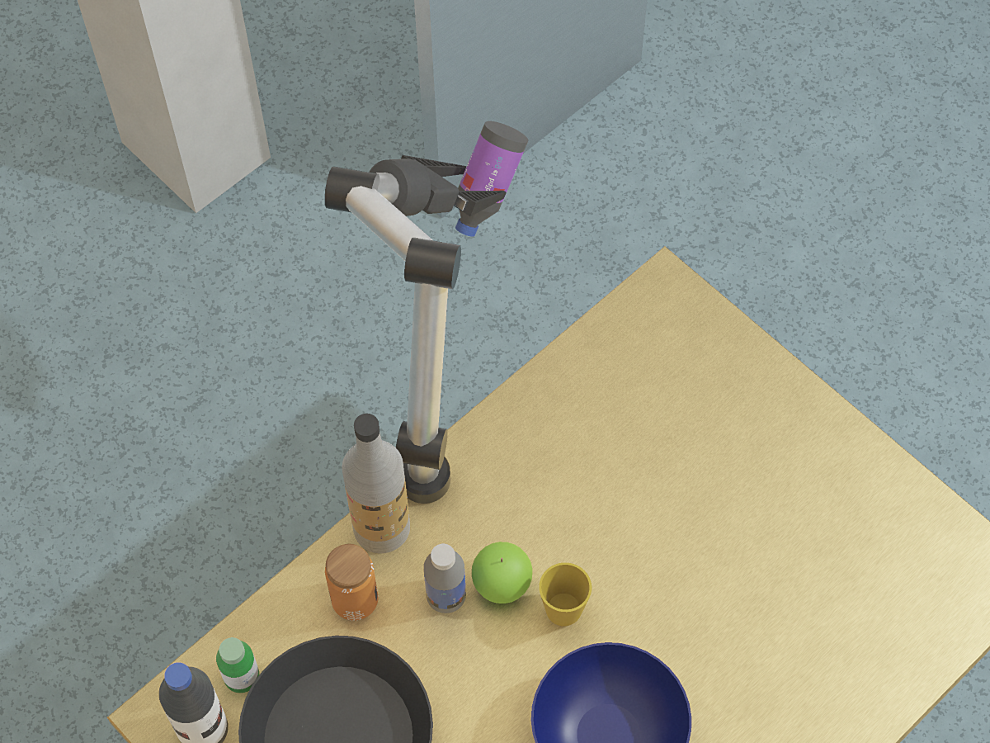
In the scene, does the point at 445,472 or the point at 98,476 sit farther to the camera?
the point at 98,476

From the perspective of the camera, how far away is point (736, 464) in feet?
8.180

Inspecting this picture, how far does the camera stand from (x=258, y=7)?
11.944 ft

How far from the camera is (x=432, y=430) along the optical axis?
235.2cm

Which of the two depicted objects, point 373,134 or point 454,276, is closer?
point 454,276

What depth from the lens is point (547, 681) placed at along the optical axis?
7.507 feet

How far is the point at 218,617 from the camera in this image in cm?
303.2

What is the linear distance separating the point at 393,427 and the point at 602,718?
98.9 centimetres

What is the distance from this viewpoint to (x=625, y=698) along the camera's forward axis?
2.331 m

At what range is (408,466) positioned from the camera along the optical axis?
7.942ft

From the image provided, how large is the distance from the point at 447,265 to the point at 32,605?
1230 millimetres

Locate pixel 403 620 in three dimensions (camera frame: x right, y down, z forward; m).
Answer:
(-0.118, 0.322, 2.390)

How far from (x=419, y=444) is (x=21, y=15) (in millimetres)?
1718

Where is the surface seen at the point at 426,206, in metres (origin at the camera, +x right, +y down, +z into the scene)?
(-0.088, -0.214, 2.400)

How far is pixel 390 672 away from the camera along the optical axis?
2.335 metres

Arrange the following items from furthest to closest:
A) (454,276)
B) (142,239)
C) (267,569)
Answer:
(142,239) > (267,569) > (454,276)

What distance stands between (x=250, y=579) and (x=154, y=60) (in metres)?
0.865
